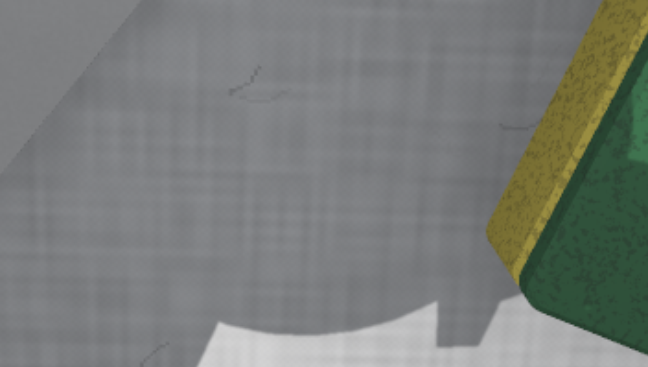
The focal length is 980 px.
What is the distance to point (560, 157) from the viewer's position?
138 millimetres

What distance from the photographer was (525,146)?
0.503ft

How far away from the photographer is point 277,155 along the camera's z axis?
0.151 meters

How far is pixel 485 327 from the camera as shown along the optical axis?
0.532 ft

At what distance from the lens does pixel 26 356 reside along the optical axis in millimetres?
158

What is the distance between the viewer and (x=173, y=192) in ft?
0.497

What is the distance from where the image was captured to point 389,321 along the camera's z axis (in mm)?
161

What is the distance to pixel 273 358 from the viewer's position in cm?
16.1
